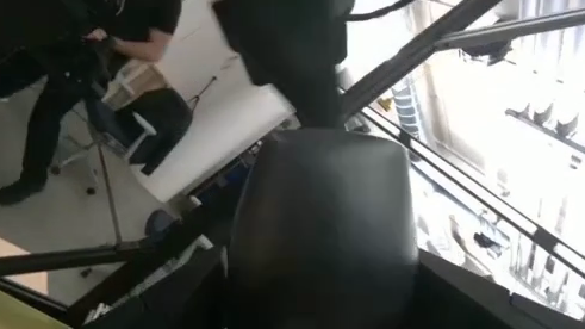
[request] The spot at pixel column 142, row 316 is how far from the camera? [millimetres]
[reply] about 62 millimetres
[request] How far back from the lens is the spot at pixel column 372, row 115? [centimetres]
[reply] about 346.9 centimetres
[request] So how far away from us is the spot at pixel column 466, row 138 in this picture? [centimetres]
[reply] about 344.7 centimetres
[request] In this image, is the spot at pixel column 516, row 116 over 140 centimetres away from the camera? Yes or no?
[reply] yes
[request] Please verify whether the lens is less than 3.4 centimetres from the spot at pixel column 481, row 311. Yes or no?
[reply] no
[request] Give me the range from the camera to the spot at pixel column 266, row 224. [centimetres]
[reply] about 8.3 centimetres
